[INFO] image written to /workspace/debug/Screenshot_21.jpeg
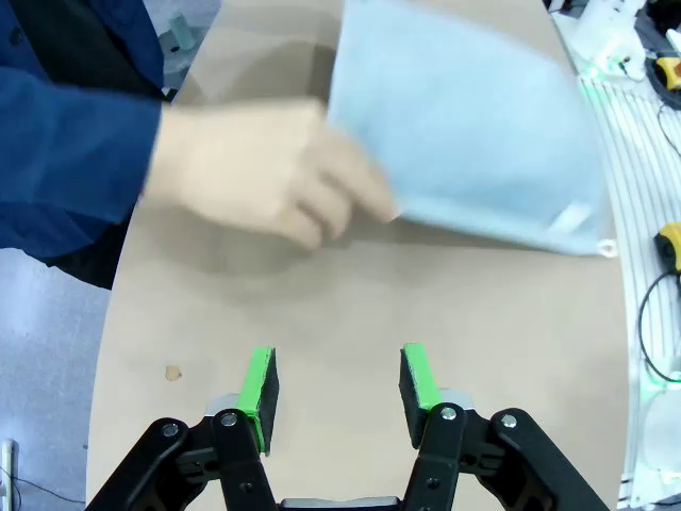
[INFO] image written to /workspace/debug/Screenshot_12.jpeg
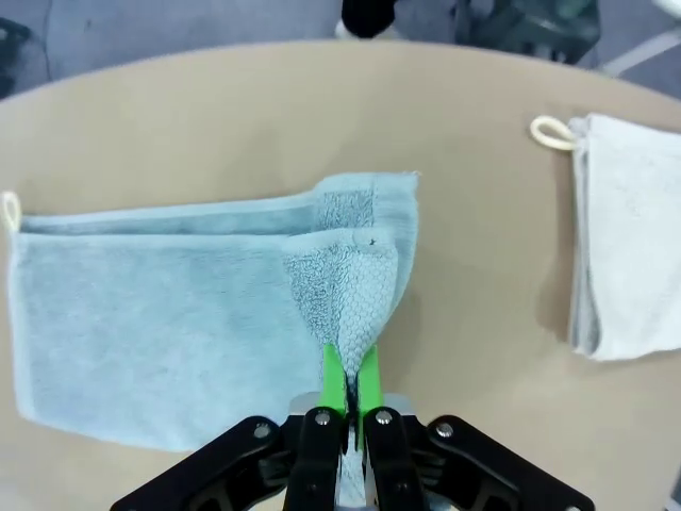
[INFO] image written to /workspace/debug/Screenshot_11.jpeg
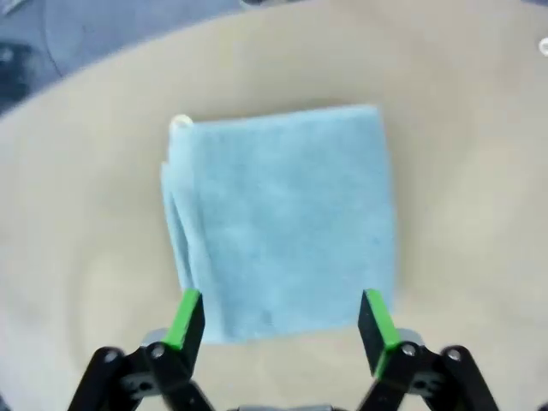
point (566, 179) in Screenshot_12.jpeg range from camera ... 9.3 inches
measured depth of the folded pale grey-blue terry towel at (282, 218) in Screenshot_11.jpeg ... 10.0 inches
